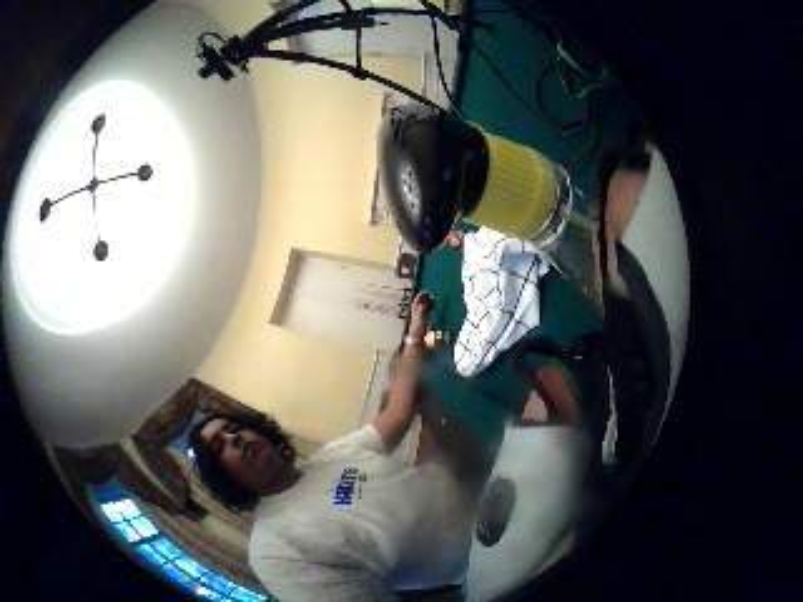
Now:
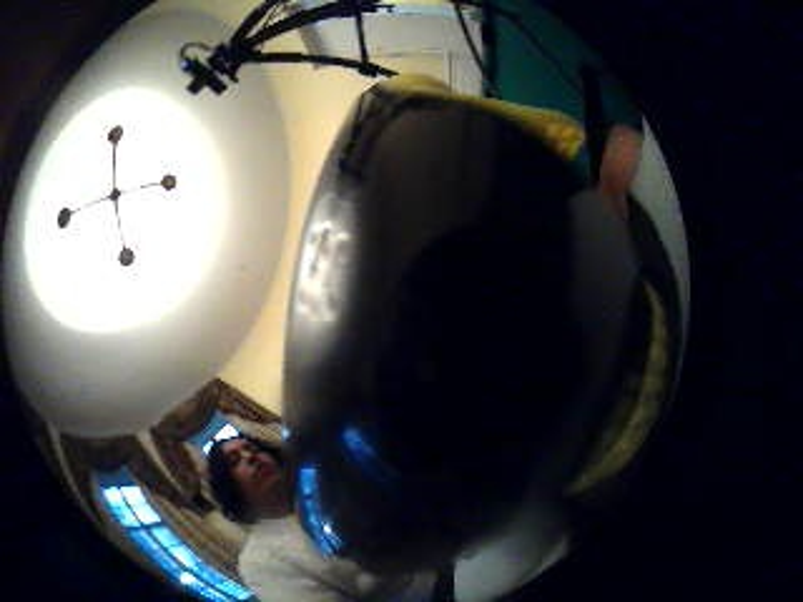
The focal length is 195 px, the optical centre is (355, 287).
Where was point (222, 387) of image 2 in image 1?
[199, 387]
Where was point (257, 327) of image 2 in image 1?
[230, 325]
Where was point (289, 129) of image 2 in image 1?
[263, 124]
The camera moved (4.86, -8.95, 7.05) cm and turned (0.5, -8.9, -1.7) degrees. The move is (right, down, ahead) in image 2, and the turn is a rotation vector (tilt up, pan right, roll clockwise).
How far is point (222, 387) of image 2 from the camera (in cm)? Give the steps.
Same point in image 1: (199, 387)
Lens distortion: too large to triangulate
Depth ≈ 241.0 cm
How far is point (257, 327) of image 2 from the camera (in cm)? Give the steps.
Same point in image 1: (230, 325)
Lens distortion: too large to triangulate
Depth ≈ 332.5 cm
